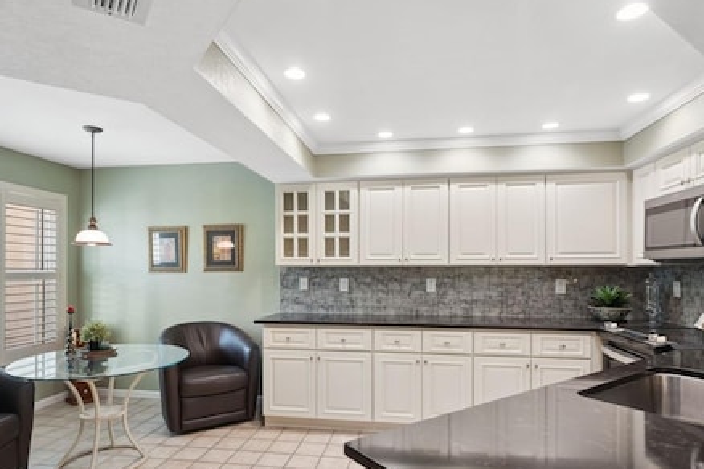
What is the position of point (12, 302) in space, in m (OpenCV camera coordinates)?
(-3.18, 0.65, 4.22)

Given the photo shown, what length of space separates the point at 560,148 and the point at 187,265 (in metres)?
3.79

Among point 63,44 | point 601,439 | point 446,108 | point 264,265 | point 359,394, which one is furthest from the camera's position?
point 264,265

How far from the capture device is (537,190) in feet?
13.0

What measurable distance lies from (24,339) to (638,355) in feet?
17.0

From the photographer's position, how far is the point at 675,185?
324cm

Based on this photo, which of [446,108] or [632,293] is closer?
[446,108]

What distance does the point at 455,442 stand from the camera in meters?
1.17

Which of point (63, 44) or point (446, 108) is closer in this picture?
point (63, 44)

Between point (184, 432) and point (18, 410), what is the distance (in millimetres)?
1248

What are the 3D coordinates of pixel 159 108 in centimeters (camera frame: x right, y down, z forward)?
(-99, -64, 240)

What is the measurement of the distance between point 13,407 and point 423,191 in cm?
344

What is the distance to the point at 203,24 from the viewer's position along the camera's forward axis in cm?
165

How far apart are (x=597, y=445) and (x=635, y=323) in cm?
313

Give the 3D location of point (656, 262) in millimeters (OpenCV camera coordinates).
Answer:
(2305, 224, 3500)

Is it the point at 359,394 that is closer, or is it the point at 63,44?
the point at 63,44

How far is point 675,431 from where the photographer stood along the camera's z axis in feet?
4.04

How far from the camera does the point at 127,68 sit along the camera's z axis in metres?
1.94

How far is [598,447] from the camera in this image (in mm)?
1120

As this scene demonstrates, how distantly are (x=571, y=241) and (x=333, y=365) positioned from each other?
2.27m

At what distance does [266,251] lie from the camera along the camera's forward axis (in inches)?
188

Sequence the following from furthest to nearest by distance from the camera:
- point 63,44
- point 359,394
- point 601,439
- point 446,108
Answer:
1. point 359,394
2. point 446,108
3. point 63,44
4. point 601,439

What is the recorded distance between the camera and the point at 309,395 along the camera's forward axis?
3.91m
